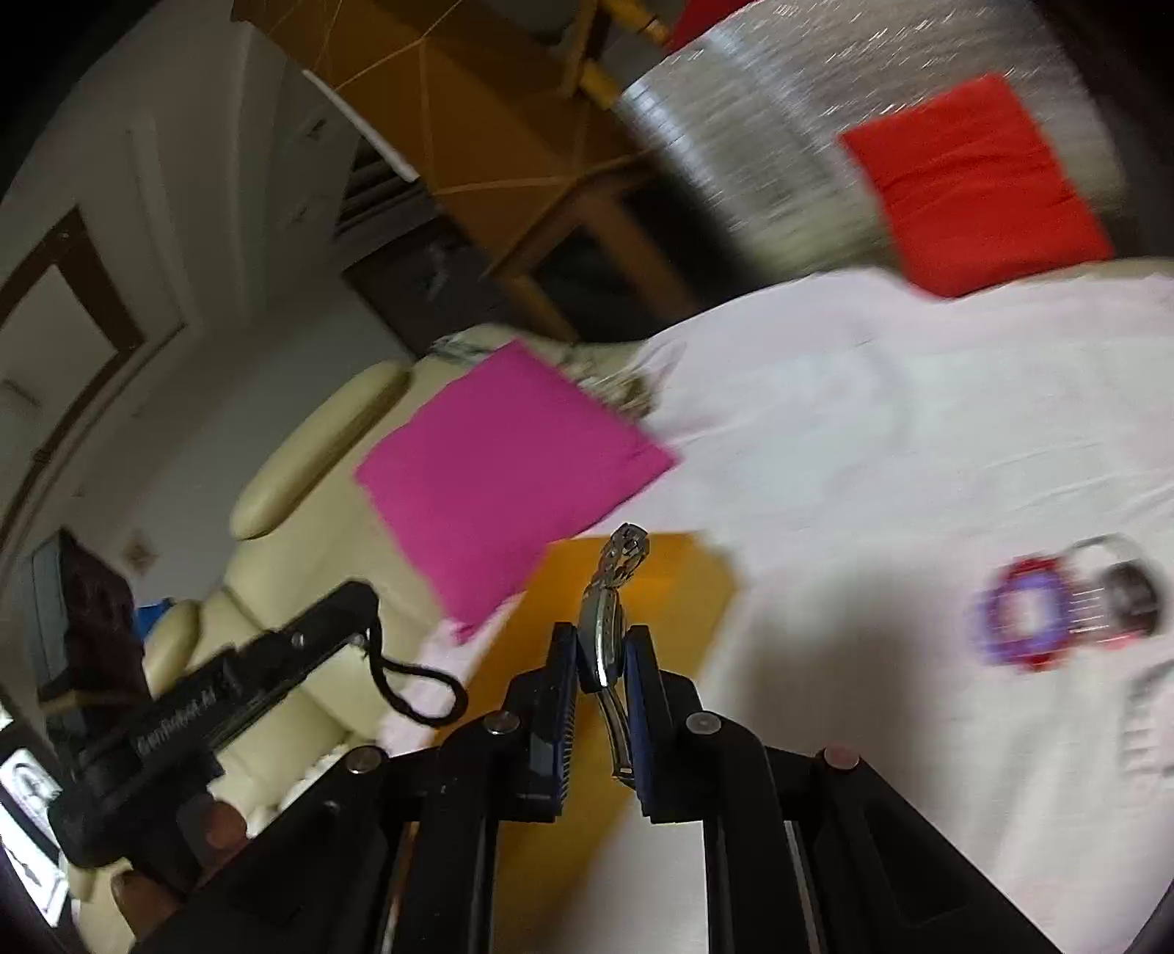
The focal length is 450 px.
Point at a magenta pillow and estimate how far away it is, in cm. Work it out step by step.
Position in the image: (511, 461)
Opposite edges: (405, 554), (592, 398)
Apparent size = sqrt((592 - 405)^2 + (554 - 398)^2) = 244 px
Actual size: about 35.5 cm
Distance = focal length * actual size / apparent size = 450 * 35.5 / 244 = 65.5 cm
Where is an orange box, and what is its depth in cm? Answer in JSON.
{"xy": [682, 588], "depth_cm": 28.1}
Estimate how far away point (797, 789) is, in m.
0.061
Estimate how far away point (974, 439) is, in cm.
25.0
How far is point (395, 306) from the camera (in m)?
3.987
